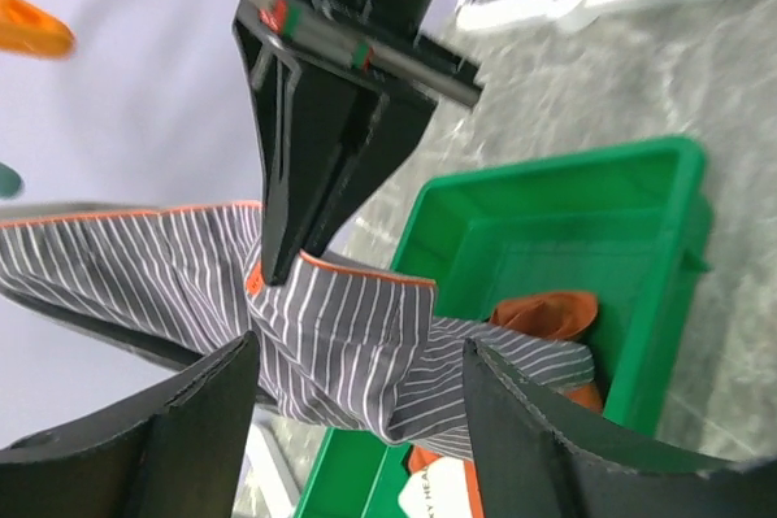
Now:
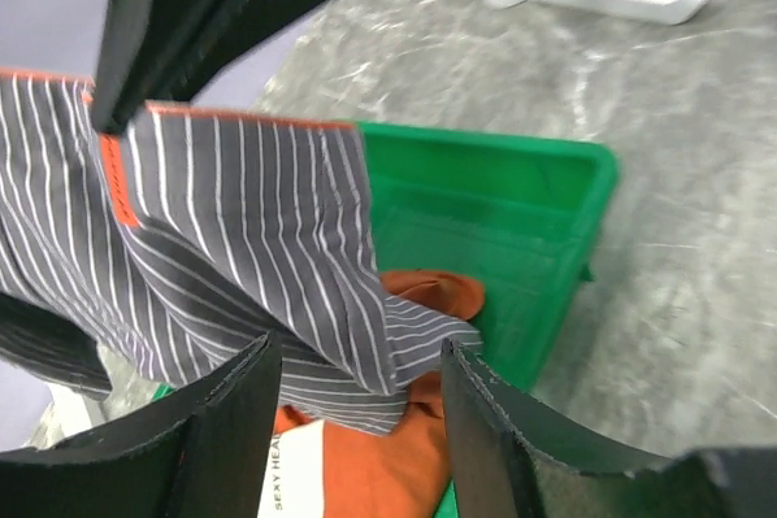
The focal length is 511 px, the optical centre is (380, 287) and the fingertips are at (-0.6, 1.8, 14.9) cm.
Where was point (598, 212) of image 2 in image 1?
[692, 200]
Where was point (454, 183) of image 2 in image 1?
[554, 207]
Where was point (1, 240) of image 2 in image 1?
[193, 318]
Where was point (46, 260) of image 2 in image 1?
[221, 330]
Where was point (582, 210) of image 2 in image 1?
[670, 203]
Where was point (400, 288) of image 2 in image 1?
[510, 315]
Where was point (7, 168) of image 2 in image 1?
[185, 272]
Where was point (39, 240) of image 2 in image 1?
[215, 317]
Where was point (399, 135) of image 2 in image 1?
[495, 177]
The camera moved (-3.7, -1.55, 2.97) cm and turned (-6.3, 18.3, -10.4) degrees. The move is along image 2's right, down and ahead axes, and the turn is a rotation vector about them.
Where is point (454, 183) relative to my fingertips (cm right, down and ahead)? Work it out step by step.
Match in image 1: (554, 207)
Lens distortion: small
Without the rotation = (554, 207) rotated by (6.3, -18.3, 10.4) degrees = (403, 172)
Parallax in x = 403 - 454 = -51 px
Pixels from centre = 403 - 380 = 23 px
Depth = (focal length * move right - pixels from centre * move ahead) / parallax = (511 * (-3.7) - 23 * 2.97) / (-51) = (-1890.7 - 68.31) / (-51) = -1959.01 / (-51) = 38.4 cm
Right of the camera = (x - centre x) * depth / focal length = (454 - 380) * 38.4 / 511 = 5.6 cm
Down from the camera = (y - centre y) * depth / focal length = (183 - 287) * 38.4 / 511 = -7.8 cm
From the fingertips = (right, down, depth) - fingertips = (5.6, -7.8, 38.4) - (-0.6, 1.8, 14.9) = (6.2, -9.6, 23.5) cm
Between the fingers? no
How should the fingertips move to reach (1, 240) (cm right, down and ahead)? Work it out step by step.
Match in image 1: (193, 318)
Lens distortion: too large to triangulate
Depth ~ 18.9 cm
Right of the camera ~ -14.2 cm
Down from the camera ~ -1.8 cm
From the fingertips = (right, down, depth) - fingertips = (-14.2, -1.8, 18.9) - (-0.6, 1.8, 14.9) = (-13.6, -3.6, 4.0) cm
Between the fingers? no
